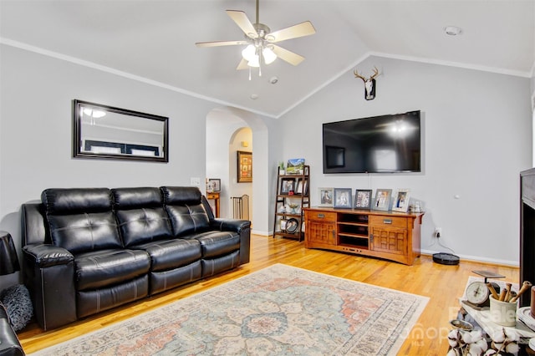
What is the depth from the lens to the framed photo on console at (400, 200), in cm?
425.0
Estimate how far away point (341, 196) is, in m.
4.85
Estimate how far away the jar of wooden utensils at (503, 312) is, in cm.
134.8
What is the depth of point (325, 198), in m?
5.08
